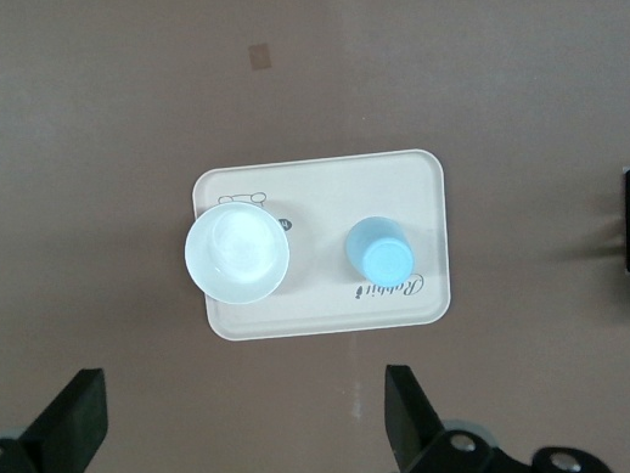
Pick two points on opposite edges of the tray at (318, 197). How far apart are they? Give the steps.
Physical span ~ 22.0 cm
Opposite edges: (315, 159), (332, 331)
Span in pixels = sqrt((332 - 315)**2 + (331 - 159)**2) = 173 px
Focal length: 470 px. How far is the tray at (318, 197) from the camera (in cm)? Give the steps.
Depth = focal length * physical span / span in pixels = 470 * 22.0 / 173 = 59.8 cm
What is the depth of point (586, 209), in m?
0.579
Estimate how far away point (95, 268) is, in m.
0.603
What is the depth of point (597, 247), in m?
0.584
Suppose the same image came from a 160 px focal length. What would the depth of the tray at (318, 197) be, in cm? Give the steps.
Depth = focal length * physical span / span in pixels = 160 * 22.0 / 173 = 20.3 cm
